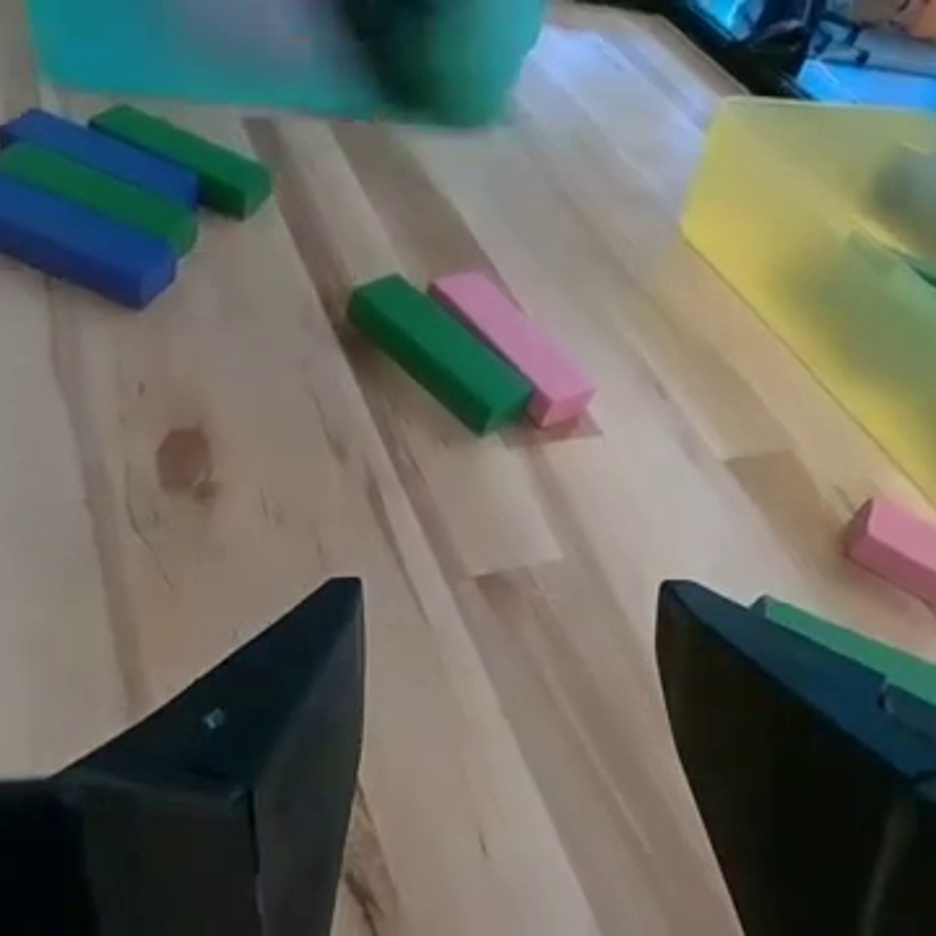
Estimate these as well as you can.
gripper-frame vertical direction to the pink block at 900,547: Down.
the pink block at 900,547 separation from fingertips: 242 millimeters.
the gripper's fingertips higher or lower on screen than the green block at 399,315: Lower.
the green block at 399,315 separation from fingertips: 221 millimeters.
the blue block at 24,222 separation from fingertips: 265 millimeters.
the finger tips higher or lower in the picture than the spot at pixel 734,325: Lower.
